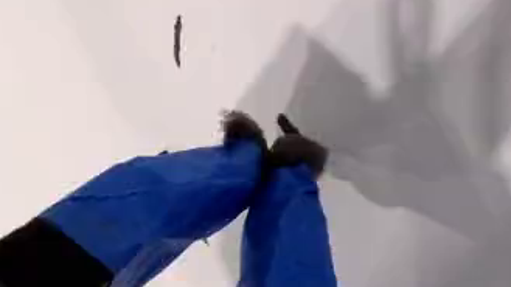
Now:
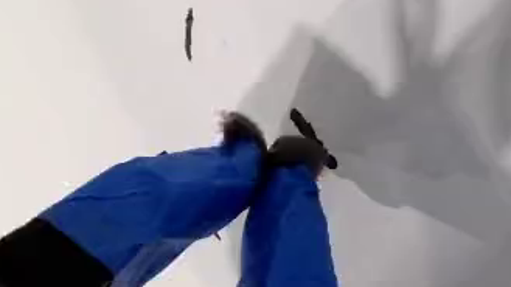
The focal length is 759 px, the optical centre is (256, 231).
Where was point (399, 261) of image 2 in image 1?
[390, 262]
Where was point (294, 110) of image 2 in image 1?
[281, 116]
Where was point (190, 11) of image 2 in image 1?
[179, 18]
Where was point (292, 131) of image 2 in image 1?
[285, 134]
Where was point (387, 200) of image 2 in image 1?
[378, 202]
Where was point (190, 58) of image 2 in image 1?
[179, 65]
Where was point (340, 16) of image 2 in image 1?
[332, 19]
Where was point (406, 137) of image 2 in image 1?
[397, 138]
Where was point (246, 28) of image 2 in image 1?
[238, 32]
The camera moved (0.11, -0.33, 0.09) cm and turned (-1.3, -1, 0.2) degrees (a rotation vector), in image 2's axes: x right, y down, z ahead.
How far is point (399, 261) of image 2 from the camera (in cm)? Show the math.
In image 1: (390, 262)
Lens distortion: small
Without the rotation = (390, 262) rotated by (1.3, 1, -0.2) degrees = (404, 244)
Shift in y = 244 - 261 = -17 px
Pixels from centre = 244 - 231 = 13 px
Depth = (focal length × move down - pixels from centre × move ahead) / shift = (759 × (-0.33) - 13 × 0.09) / (-17) = (-250.47 - 1.17) / (-17) = -251.64 / (-17) = 14.8 cm
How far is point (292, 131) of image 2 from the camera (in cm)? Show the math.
In image 1: (285, 134)
Lens distortion: small
Without the rotation = (285, 134) rotated by (1.3, 1, -0.2) degrees = (298, 116)
Shift in y = 116 - 131 = -15 px
Pixels from centre = 116 - 231 = -115 px
Depth = (focal length × move down - pixels from centre × move ahead) / shift = (759 × (-0.33) - (-115) × 0.09) / (-15) = (-250.47 - (-10.35)) / (-15) = -240.12 / (-15) = 16.0 cm
